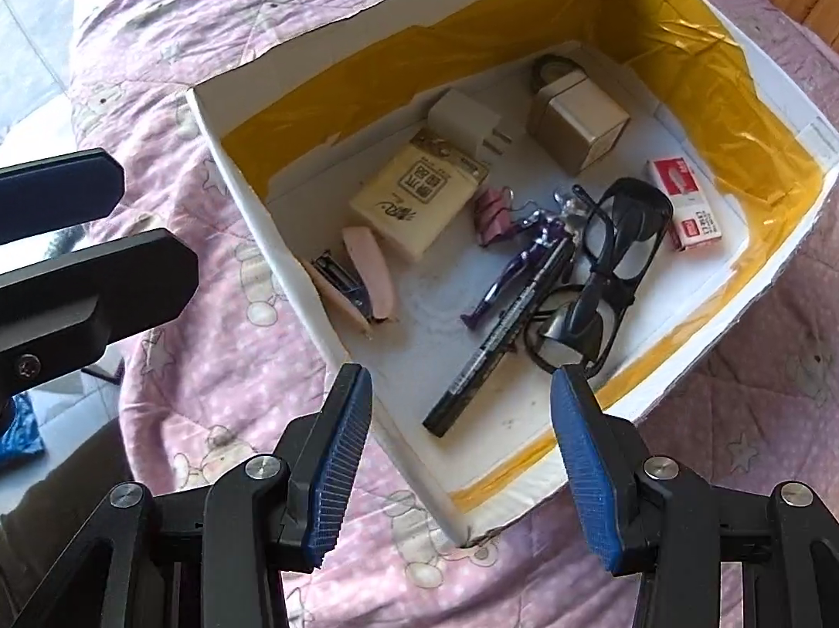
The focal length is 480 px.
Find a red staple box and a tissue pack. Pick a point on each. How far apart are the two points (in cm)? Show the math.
Red staple box: at (685, 204), depth ≈ 31.1 cm
Tissue pack: at (416, 197), depth ≈ 28.2 cm
Offset across the image ≈ 18.7 cm
Depth offset = 31.1 - 28.2 = 2.9 cm
Straight-line distance = sqrt(offset across the image^2 + depth offset^2) = sqrt(18.7^2 + 2.9^2) = 18.9 cm
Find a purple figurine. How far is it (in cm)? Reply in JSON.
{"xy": [524, 258], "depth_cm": 28.7}
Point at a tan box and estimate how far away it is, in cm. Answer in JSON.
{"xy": [579, 120], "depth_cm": 29.1}
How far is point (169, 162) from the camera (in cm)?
30.7
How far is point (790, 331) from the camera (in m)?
0.30
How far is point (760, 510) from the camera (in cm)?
6.4
